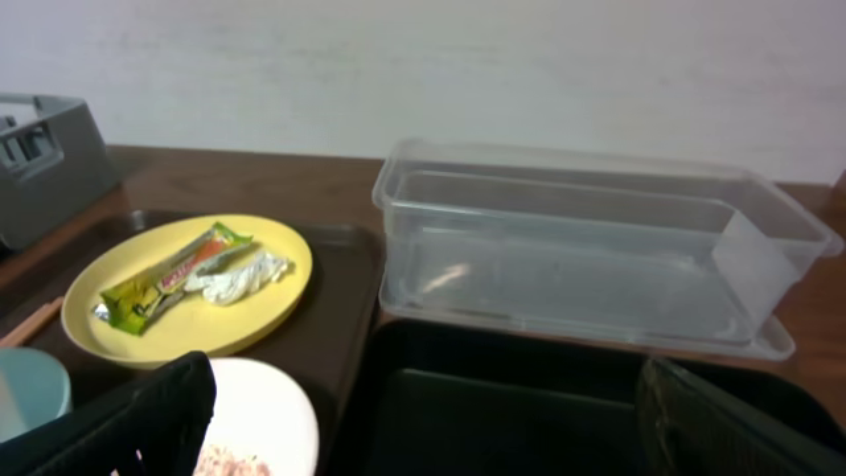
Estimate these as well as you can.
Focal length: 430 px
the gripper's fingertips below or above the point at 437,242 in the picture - Below.
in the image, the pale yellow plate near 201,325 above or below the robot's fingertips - Above.
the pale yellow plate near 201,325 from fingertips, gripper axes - 169 mm to the left, 129 mm down, 198 mm forward.
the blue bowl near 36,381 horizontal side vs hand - Left.
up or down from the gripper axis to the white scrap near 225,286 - Down.
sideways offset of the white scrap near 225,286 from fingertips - 161 mm to the left.
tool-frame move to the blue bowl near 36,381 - 216 mm to the left, 103 mm down, 111 mm forward.
